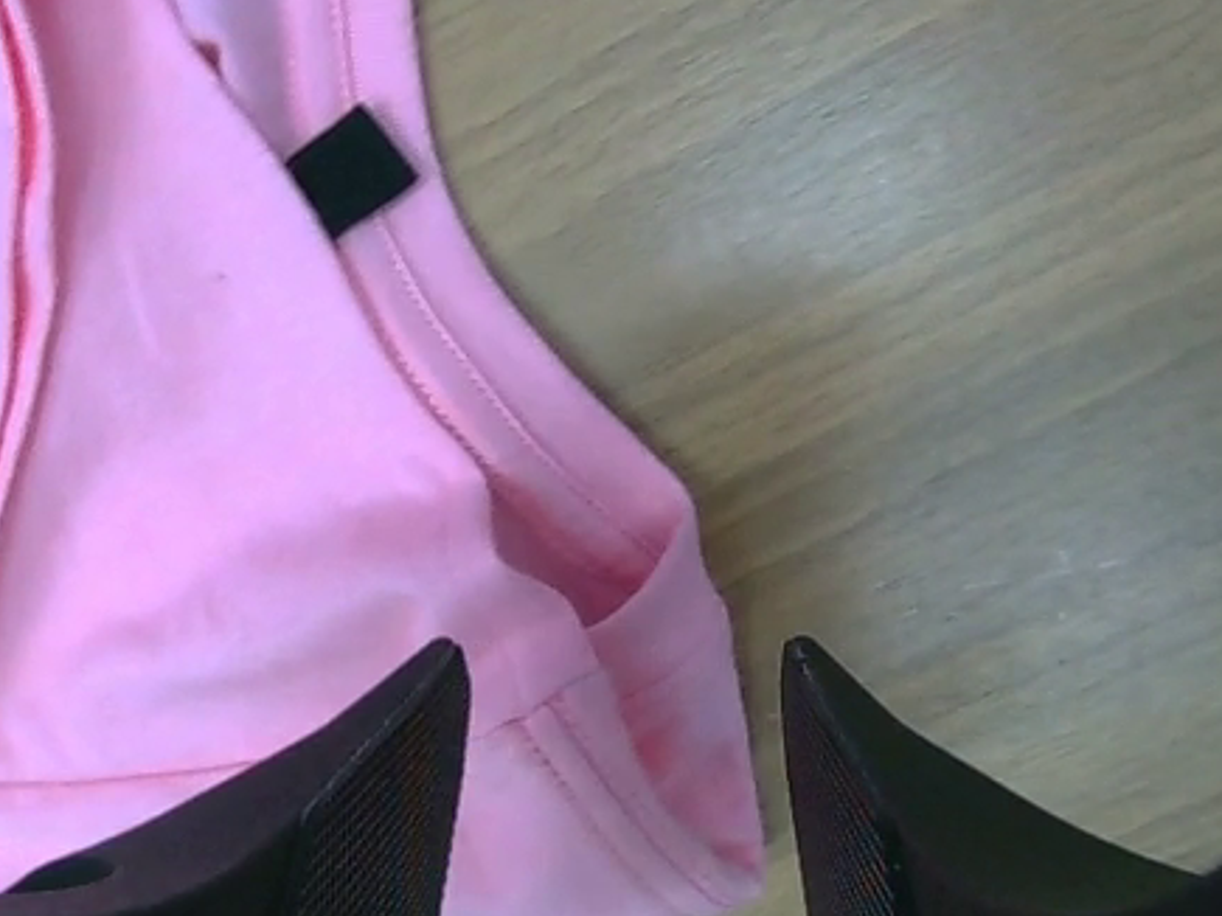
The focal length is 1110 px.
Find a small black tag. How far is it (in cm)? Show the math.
Position in the image: (352, 172)
Edges: (309, 202), (392, 140)
Size in pixels = sqrt((392 - 309)^2 + (202 - 140)^2) = 104 px
Actual size ≈ 1.8 cm
Distance from the camera = focal length * actual size / size in pixels = 1110 * 1.8 / 104 = 19.2 cm
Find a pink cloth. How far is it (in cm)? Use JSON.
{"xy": [133, 467], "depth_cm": 19.7}
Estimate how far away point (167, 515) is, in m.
0.197
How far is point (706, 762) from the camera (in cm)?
19.3
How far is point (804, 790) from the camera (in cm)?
12.8
